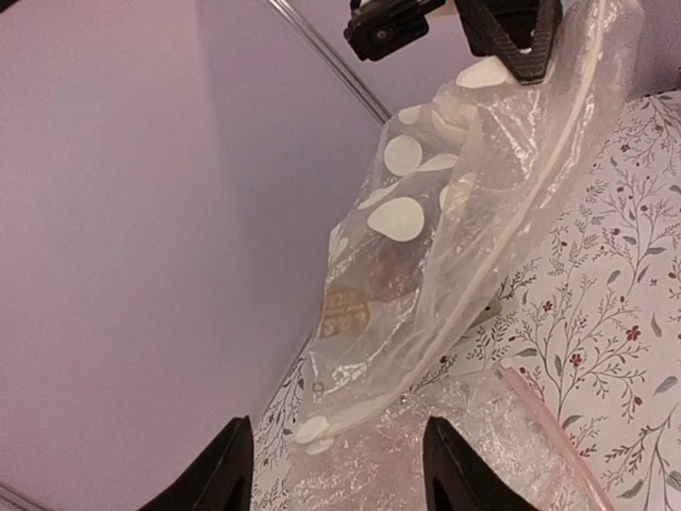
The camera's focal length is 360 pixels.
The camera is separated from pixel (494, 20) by 15.8 cm.
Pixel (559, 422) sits 30.4 cm from the camera.
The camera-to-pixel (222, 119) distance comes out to 69.0 cm.
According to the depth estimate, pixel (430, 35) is 68.6 cm from the camera.
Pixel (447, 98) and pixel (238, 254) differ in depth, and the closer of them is pixel (447, 98).
